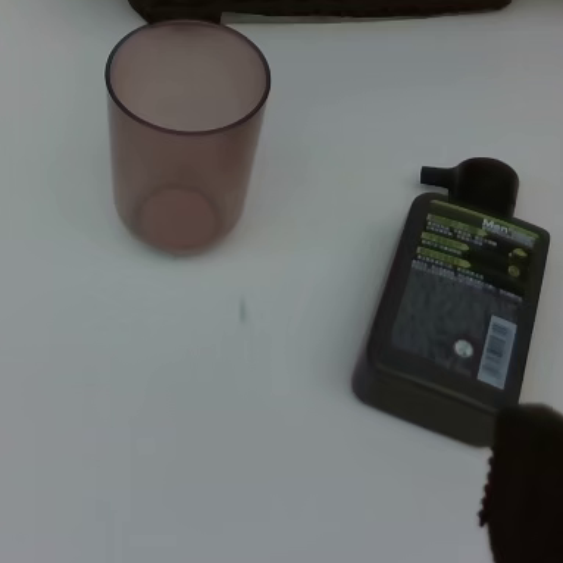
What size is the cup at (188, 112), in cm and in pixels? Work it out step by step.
Actual size ≈ 11.0 cm
Endpoints: (188, 21), (188, 253)
Size in the image = 253 - 21 = 232 px
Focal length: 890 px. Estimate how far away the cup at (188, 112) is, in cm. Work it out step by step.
Depth = focal length · actual size / size in the image = 890 · 11.0 / 232 = 42.2 cm
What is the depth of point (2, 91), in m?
0.492
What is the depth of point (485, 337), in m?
0.379
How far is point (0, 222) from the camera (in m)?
0.444
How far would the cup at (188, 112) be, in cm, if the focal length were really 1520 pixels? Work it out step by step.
Depth = focal length · actual size / size in the image = 1520 · 11.0 / 232 = 72.1 cm
